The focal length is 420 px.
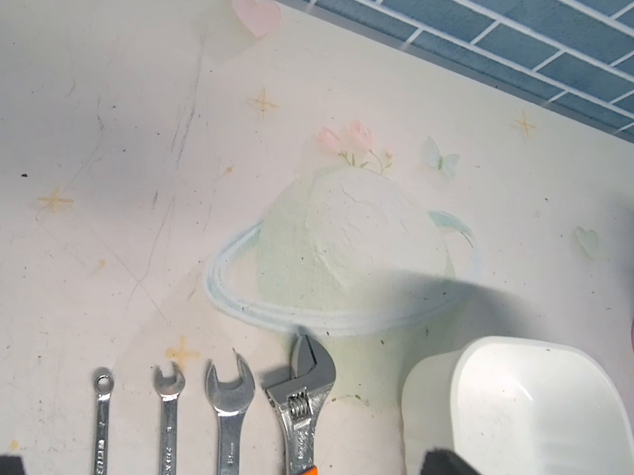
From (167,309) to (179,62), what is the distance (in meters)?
0.201

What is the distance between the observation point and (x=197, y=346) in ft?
0.955

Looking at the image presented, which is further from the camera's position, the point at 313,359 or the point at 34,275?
the point at 313,359

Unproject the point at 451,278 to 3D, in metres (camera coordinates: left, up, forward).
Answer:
(-0.117, -0.035, 0.426)

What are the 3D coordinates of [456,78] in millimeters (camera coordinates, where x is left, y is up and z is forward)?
(-149, 169, 514)

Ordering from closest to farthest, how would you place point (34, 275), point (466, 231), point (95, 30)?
point (34, 275)
point (95, 30)
point (466, 231)

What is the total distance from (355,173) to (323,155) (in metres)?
0.034

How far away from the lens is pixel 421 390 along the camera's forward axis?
1.103 feet

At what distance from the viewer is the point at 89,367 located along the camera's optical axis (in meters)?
0.252

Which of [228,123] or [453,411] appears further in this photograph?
[228,123]

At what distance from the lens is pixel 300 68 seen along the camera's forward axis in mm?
408

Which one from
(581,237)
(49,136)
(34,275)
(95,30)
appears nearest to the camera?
(34,275)

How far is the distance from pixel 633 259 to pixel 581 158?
0.388 feet

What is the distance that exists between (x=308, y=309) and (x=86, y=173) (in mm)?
197

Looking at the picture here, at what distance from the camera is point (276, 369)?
0.317 m

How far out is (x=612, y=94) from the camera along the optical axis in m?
0.605

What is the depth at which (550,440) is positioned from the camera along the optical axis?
1.365 ft

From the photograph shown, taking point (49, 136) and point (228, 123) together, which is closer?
point (49, 136)

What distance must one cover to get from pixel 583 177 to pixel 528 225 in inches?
4.92

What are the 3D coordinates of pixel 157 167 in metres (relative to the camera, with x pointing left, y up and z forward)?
(0.126, 0.051, 0.309)

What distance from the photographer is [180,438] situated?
10.69 inches

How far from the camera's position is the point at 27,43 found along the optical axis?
0.282 metres

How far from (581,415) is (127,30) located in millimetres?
476
